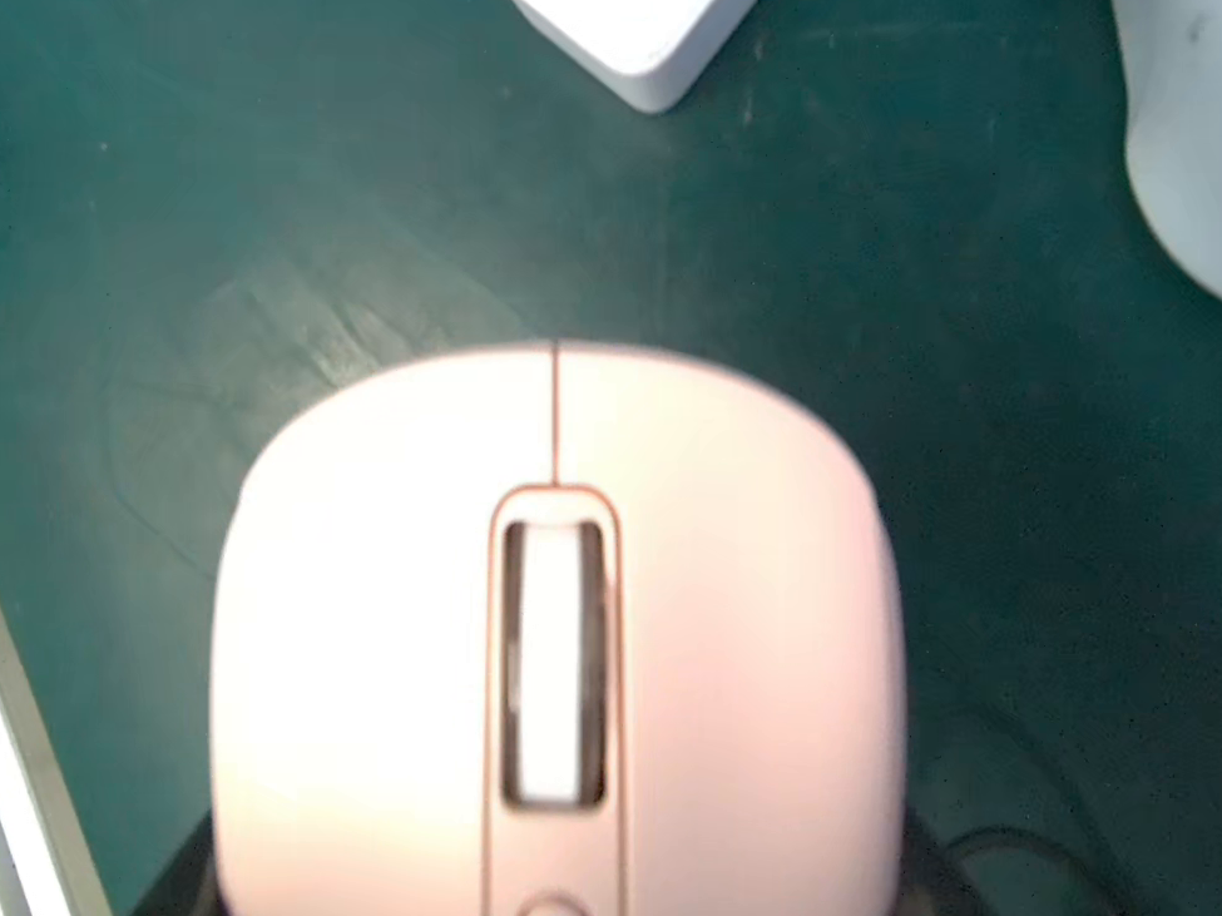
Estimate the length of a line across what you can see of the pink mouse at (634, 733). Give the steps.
Physical span ≈ 5.7 cm
Endpoints: (211, 733), (906, 733)
Apparent span = 906 - 211 = 695 px
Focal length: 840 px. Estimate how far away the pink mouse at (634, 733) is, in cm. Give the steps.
Distance from the camera = focal length × physical span / apparent span = 840 × 5.7 / 695 = 6.9 cm
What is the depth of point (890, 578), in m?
0.071
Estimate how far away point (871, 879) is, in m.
0.067
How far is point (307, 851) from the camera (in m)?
0.067
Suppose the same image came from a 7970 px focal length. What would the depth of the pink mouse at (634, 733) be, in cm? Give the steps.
Distance from the camera = focal length × physical span / apparent span = 7970 × 5.7 / 695 = 65.4 cm
